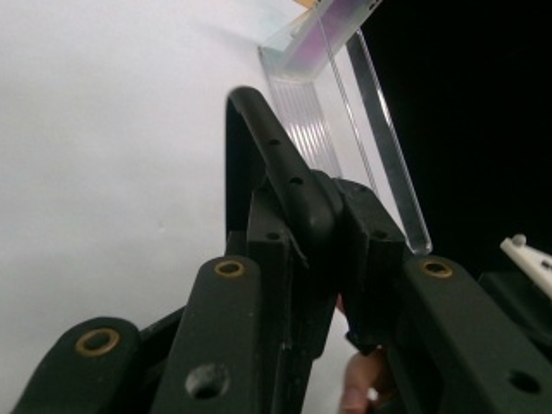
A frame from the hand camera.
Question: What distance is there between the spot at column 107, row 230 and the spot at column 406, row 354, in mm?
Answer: They're about 183 mm apart.

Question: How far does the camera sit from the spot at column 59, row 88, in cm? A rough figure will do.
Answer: 21 cm or so.

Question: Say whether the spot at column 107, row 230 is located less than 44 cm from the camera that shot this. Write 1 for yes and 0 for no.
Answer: 1

